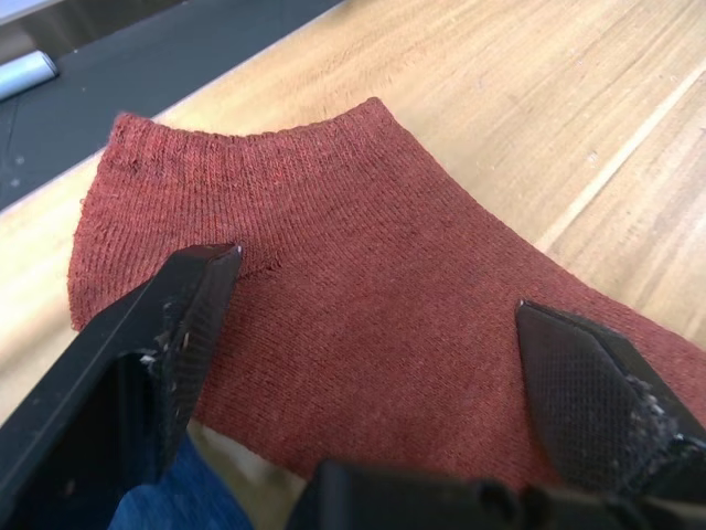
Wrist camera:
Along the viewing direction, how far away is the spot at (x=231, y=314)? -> Approximately 10.3 cm.
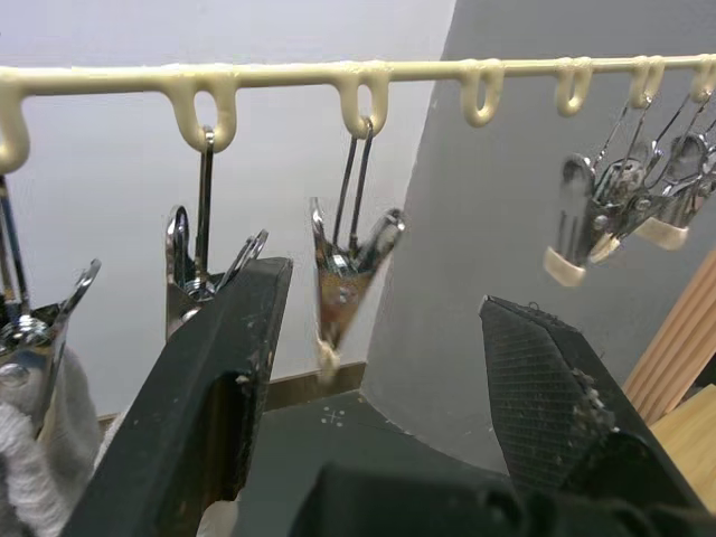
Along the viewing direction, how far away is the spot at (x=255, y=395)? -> Approximately 6.6 cm.
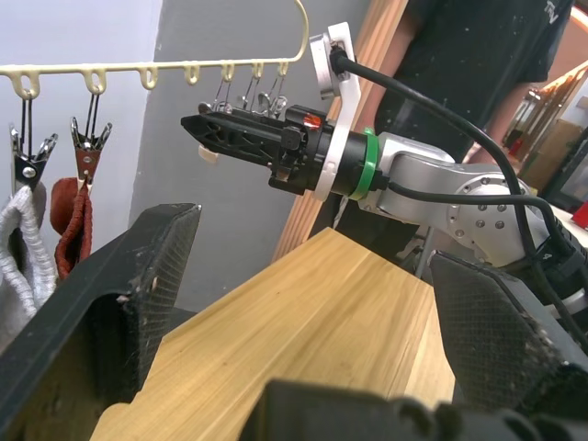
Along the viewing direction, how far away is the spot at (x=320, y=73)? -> Approximately 22.7 cm.
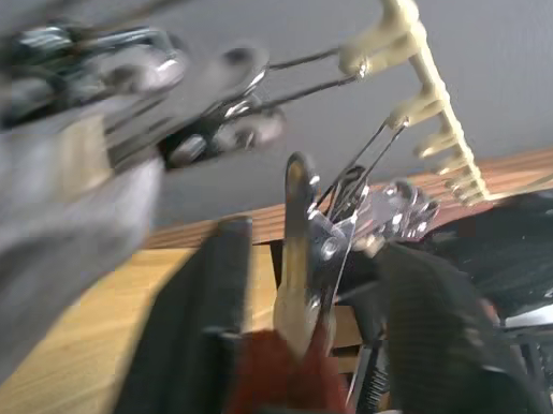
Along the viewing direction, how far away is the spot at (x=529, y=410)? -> Approximately 5.8 cm.
